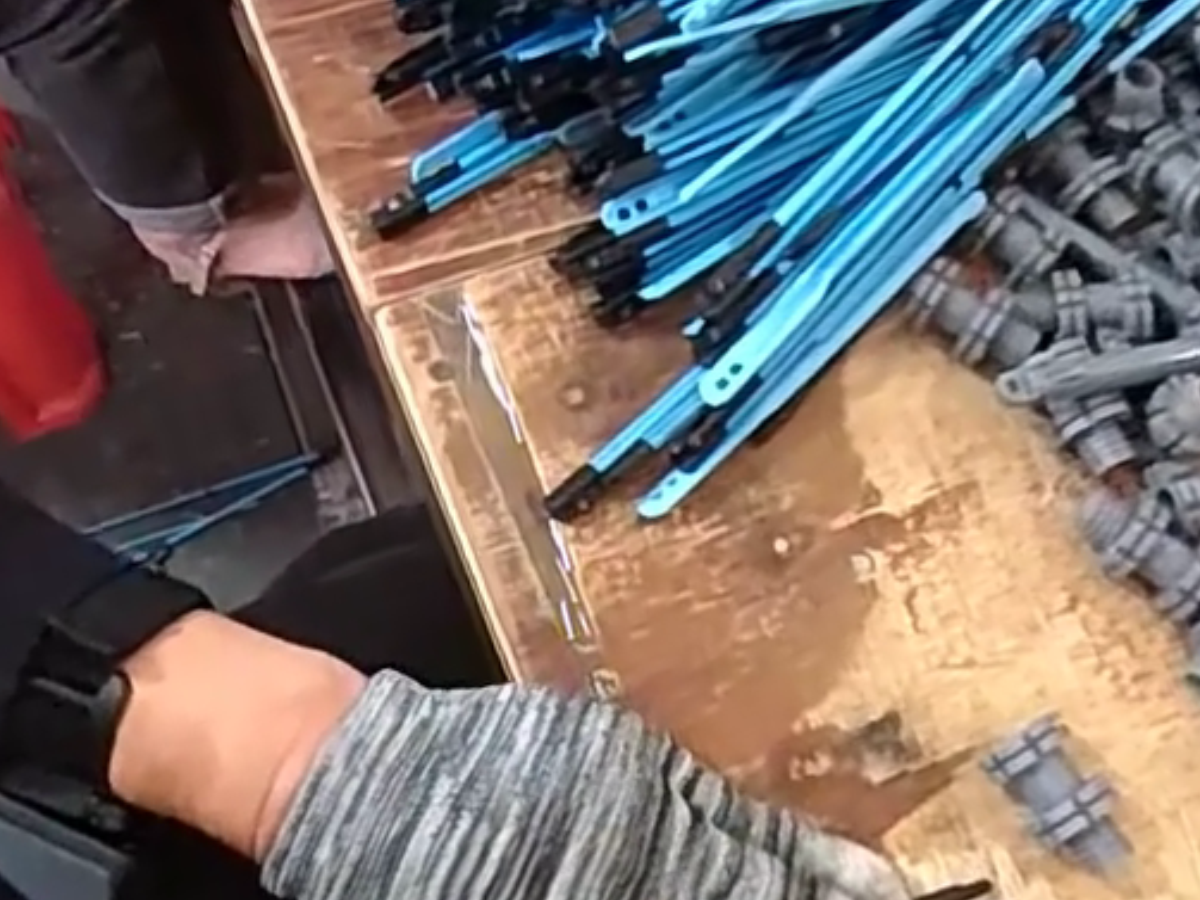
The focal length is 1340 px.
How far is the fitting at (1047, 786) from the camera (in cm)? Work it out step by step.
Opposite edges: (1010, 736), (1115, 867)
Physical size ≈ 4.2 cm
Size in the image = √((1115 - 1010)² + (867 - 736)²) = 168 px
Depth = focal length × physical size / size in the image = 1340 × 4.2 / 168 = 33.5 cm
